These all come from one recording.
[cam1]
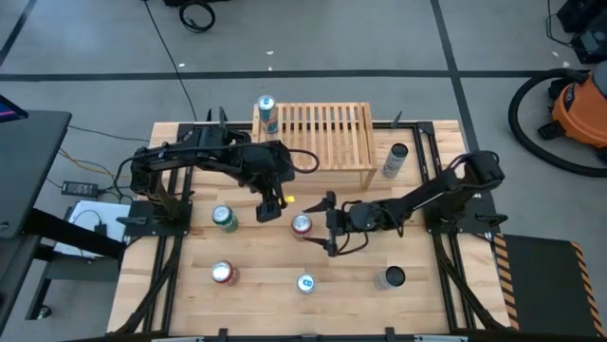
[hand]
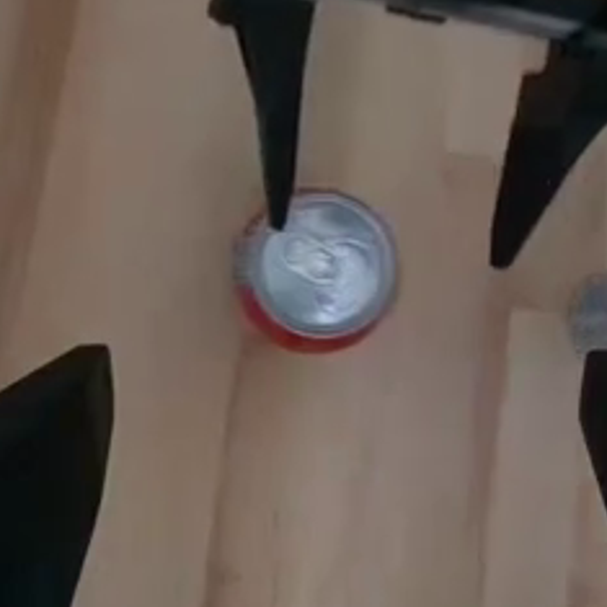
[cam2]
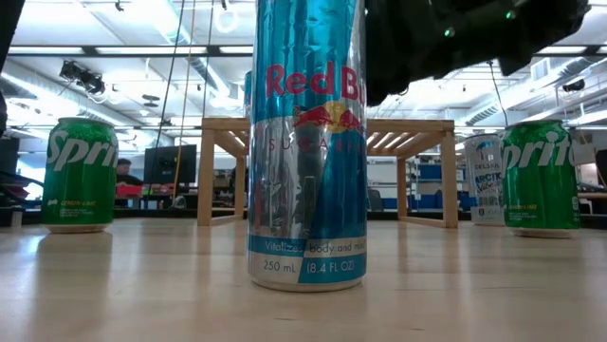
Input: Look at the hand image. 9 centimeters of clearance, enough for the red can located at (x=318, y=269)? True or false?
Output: true
